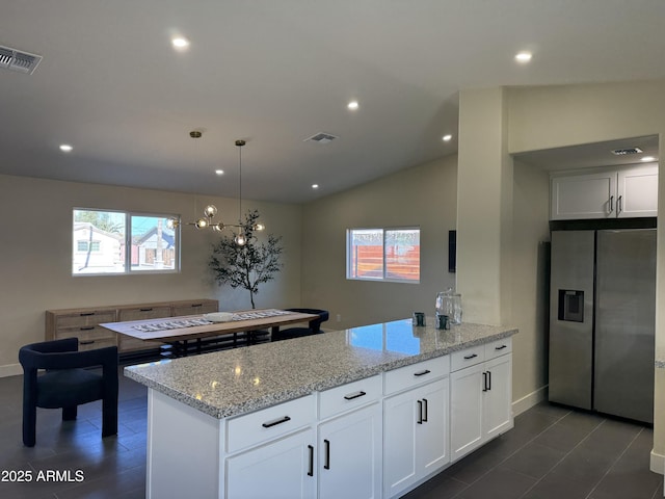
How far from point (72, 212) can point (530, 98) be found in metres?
5.42

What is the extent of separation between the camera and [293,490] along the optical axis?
1.86m

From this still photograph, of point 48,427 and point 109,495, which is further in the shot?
point 48,427

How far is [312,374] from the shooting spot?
2059mm

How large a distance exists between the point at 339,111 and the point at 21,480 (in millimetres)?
3733

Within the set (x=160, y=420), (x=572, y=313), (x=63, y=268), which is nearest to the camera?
(x=160, y=420)

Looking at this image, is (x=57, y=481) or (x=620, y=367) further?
(x=620, y=367)

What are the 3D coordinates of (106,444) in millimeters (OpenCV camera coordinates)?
(-1684, 1452, 3330)

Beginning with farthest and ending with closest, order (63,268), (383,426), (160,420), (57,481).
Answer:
(63,268) → (57,481) → (383,426) → (160,420)

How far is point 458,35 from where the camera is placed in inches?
109

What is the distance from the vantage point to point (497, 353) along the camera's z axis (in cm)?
330

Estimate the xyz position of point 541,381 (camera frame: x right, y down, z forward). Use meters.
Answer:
(2.08, 1.31, 4.45)

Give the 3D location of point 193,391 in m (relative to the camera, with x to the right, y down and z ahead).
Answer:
(-0.56, 0.57, 1.80)

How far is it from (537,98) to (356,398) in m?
2.97

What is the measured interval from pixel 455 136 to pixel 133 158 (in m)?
3.77

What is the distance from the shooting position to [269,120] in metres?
4.36

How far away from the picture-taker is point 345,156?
227 inches

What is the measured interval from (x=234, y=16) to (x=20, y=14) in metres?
1.18

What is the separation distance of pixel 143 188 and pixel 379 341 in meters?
4.78

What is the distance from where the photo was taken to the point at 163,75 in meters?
3.33

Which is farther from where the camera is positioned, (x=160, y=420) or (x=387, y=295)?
(x=387, y=295)

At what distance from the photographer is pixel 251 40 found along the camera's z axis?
2920 mm

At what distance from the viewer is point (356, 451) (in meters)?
2.16
